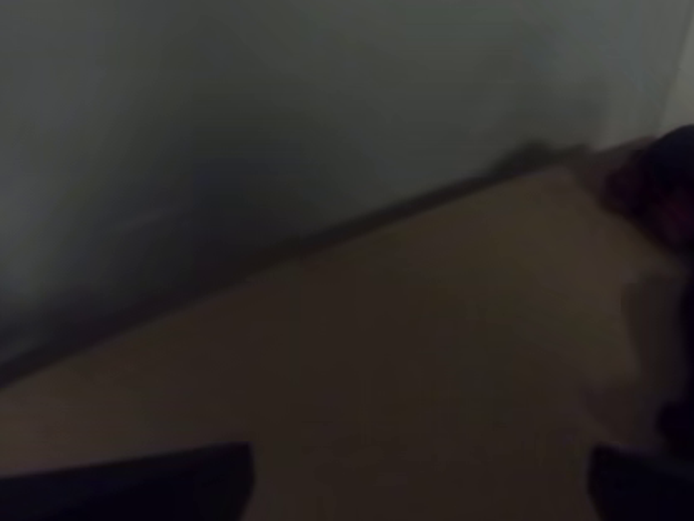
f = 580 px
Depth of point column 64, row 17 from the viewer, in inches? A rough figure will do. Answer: 16 in from the camera.
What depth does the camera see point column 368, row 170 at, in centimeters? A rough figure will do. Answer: About 71 cm.
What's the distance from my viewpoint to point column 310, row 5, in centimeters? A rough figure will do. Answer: 53 cm.
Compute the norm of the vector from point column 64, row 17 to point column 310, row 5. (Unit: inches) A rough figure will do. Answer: About 9 in, straight-line.
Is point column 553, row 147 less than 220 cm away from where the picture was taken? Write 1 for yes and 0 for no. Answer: 1
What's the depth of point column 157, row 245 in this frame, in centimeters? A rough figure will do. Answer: That's 59 cm.
